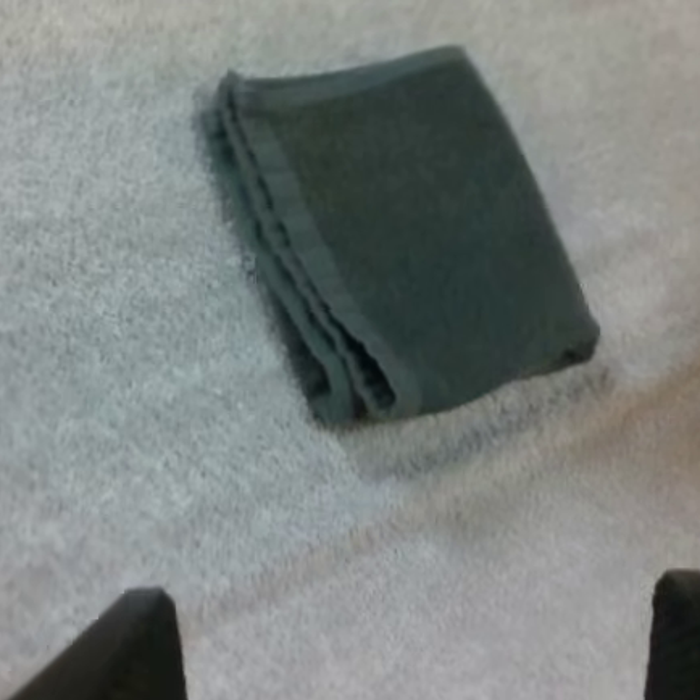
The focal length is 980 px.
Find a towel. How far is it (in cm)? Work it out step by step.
Position in the image: (412, 262)
Edges: (341, 73), (467, 401)
Span in pixels = sqrt((467 - 341)^2 + (401 - 73)^2) = 351 px
Actual span: about 15.3 cm
Distance = focal length * actual span / span in pixels = 980 * 15.3 / 351 = 42.7 cm
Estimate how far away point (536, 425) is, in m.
0.43
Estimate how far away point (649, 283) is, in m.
0.50
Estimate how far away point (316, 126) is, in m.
0.41
